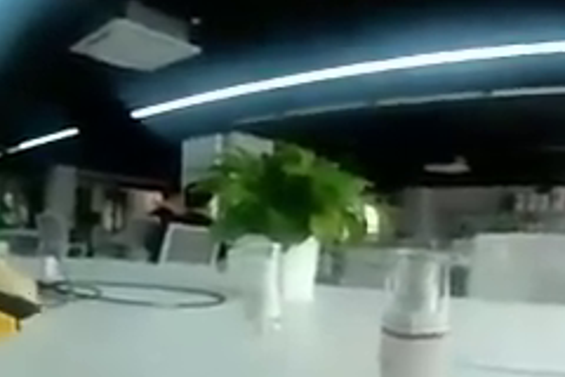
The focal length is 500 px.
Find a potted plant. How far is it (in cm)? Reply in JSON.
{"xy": [286, 194], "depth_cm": 92.7}
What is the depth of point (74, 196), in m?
4.80
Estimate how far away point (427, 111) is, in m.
5.06
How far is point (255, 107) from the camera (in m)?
4.98
